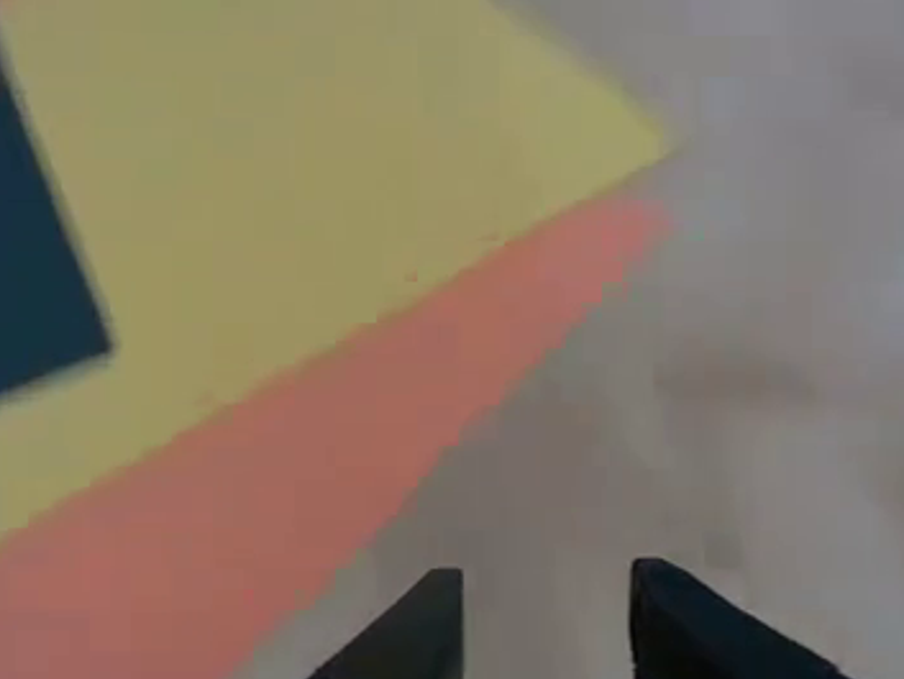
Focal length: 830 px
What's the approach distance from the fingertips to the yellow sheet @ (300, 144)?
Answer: 20.9 cm
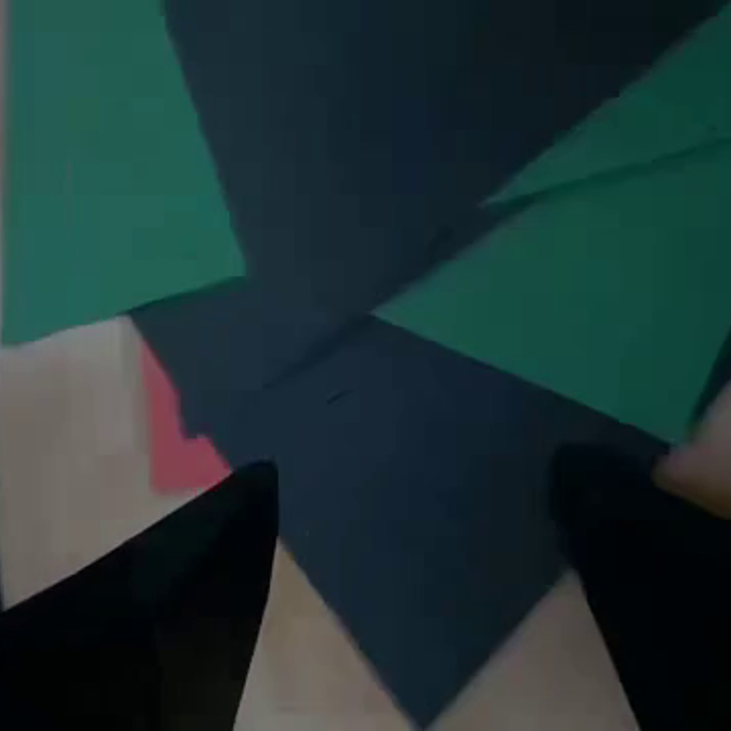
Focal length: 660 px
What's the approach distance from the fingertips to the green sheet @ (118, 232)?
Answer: 12.0 cm
